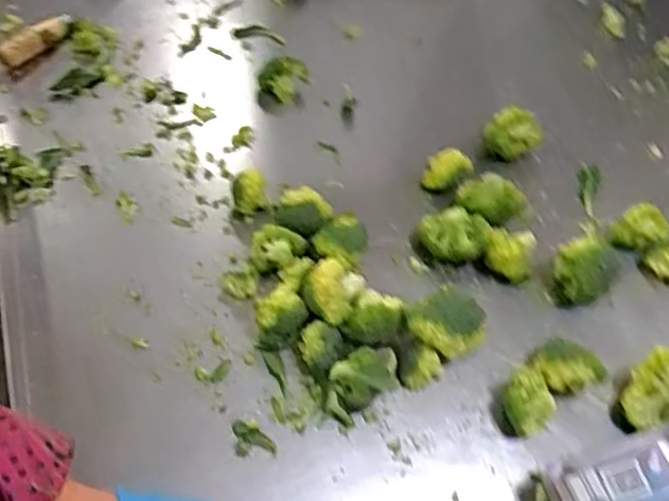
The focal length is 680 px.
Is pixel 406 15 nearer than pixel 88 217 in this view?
No

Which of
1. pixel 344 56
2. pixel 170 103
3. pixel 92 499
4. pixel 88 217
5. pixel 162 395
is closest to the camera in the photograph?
pixel 92 499

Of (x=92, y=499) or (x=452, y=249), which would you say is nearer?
(x=92, y=499)

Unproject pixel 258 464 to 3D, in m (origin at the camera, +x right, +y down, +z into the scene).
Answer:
(-0.061, 0.171, 0.539)

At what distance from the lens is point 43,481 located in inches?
14.33

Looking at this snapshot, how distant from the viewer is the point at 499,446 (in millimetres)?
581

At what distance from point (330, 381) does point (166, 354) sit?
0.14 m

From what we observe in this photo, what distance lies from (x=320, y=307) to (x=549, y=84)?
42.2 cm

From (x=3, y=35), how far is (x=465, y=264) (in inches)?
21.58

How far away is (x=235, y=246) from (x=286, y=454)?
196 millimetres

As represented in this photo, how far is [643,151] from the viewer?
793 millimetres

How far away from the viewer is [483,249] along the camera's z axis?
650 millimetres

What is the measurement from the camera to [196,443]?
21.22 inches

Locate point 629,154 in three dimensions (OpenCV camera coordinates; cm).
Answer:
(32.3, -10.6, 79.6)

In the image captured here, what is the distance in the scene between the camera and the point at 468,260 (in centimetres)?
65.8

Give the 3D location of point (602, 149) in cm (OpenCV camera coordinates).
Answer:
(29.5, -11.1, 79.7)

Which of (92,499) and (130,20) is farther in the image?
(130,20)

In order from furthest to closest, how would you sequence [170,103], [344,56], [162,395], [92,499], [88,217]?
[344,56], [170,103], [88,217], [162,395], [92,499]

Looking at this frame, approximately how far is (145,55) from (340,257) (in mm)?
336

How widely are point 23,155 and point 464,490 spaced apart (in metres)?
0.51

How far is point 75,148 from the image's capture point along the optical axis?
26.17 inches

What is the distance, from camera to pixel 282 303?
1.890 feet

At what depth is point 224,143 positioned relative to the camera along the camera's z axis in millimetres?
705
